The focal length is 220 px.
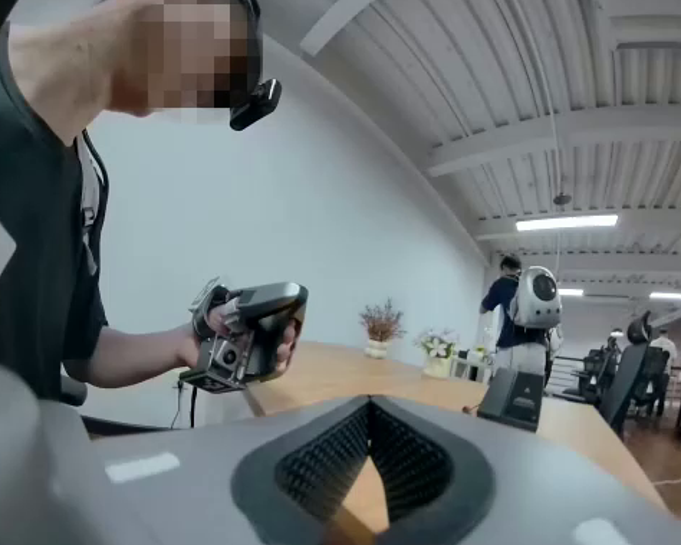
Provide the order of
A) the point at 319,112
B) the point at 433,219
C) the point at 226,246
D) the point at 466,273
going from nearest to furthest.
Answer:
the point at 226,246, the point at 319,112, the point at 433,219, the point at 466,273

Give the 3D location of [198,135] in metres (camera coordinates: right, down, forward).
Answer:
(-0.853, -0.807, 1.091)

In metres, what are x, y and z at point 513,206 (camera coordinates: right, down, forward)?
(2.549, -1.053, 2.589)

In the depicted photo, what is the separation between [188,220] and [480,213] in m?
3.750

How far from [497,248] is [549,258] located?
43.34 inches

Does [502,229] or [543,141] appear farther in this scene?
[502,229]

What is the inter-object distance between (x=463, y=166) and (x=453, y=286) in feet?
5.381

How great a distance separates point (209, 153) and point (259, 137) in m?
0.341

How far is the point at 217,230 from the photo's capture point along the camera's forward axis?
46.71 inches

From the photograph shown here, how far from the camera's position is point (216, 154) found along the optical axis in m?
1.158

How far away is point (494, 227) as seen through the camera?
117.94 inches

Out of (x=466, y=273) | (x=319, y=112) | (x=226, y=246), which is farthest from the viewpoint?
(x=466, y=273)

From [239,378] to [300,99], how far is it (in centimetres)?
190.2

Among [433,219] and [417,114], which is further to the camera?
[433,219]

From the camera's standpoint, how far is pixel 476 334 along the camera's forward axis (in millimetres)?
3468

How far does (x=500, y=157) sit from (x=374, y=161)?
1.259m

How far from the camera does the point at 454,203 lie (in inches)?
105.64

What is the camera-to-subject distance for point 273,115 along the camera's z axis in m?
1.342

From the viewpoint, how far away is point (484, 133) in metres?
1.715

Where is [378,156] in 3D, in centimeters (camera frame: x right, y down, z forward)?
(33.8, -112.1, 193.4)

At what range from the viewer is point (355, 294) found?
5.747 feet

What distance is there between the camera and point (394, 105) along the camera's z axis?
6.144 feet

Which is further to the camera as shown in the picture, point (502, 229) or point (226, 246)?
point (502, 229)
